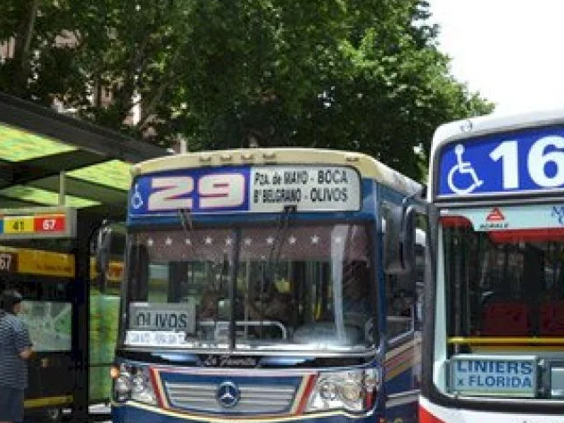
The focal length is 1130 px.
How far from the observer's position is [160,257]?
10.0 metres

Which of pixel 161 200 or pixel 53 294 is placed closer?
pixel 161 200

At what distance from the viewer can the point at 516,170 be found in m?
7.26

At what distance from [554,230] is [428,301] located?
3.07ft

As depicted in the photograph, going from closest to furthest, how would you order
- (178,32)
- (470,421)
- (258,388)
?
(470,421) < (258,388) < (178,32)

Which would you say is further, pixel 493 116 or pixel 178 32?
pixel 178 32

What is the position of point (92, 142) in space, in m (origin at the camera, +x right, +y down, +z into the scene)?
(-1.93, -0.71, 11.53)

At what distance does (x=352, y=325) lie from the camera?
367 inches

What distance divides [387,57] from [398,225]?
77.4ft

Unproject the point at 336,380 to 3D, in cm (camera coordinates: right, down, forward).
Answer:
(44, 136, 910)

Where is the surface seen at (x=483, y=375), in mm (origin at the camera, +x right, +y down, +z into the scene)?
(1240, 1007, 6970)

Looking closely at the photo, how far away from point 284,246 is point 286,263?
0.49 feet

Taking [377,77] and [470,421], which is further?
[377,77]

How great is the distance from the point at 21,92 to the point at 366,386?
1293 centimetres

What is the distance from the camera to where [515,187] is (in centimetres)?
724

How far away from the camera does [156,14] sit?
19.6 m

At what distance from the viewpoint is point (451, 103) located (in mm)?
32675

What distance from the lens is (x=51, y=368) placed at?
550 inches

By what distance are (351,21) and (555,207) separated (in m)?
18.7

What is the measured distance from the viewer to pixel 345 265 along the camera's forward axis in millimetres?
9449

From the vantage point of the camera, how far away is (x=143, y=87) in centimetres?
2424

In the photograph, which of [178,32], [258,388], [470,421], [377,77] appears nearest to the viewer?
[470,421]

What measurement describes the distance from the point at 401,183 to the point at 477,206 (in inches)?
128
